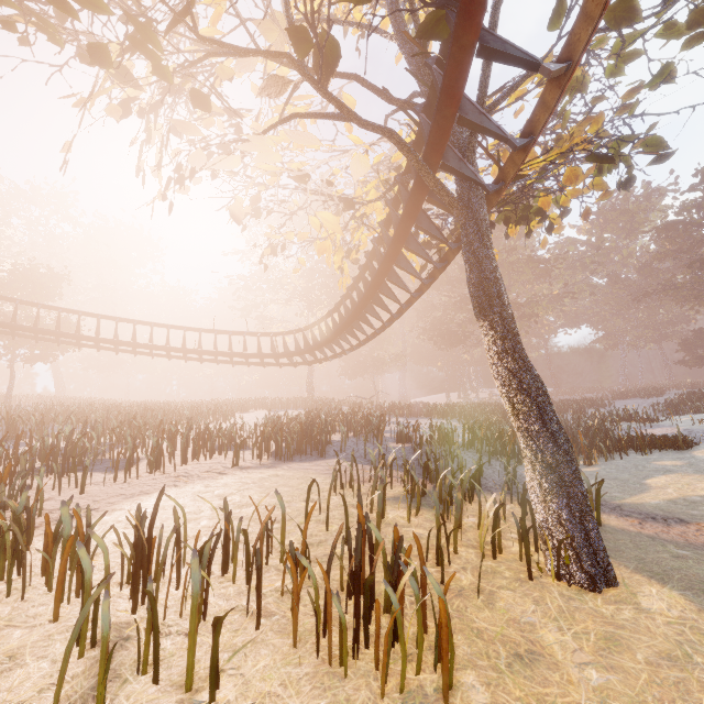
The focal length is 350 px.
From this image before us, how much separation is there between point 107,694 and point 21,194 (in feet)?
231

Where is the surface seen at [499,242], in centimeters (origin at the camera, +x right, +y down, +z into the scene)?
(2137, -1581, 5084)

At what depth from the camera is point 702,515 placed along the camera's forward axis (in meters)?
7.33

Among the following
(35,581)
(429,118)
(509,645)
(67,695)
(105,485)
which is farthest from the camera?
(105,485)

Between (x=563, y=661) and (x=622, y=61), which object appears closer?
(x=563, y=661)

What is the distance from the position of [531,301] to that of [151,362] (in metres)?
57.4

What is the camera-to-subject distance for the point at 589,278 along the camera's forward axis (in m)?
52.5

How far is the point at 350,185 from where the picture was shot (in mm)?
55031

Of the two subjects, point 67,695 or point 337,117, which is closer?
point 67,695

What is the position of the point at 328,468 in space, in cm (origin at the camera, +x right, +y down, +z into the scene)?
(-71, 349, 1059)

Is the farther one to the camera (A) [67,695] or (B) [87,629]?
(B) [87,629]

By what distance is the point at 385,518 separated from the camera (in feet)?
22.7

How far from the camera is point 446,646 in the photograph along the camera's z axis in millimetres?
2936

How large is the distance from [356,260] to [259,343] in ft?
28.8

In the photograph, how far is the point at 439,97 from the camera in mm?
5246

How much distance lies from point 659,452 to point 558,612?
13.4m

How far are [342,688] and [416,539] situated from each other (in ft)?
4.51

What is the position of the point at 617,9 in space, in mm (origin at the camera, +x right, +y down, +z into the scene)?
(4658, -6008, 6172)

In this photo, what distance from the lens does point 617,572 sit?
5.12m

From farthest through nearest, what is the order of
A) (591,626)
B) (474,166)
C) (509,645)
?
(474,166), (591,626), (509,645)

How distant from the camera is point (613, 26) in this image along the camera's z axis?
6.35 m

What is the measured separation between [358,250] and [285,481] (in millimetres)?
8479

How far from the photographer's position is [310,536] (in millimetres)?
6062
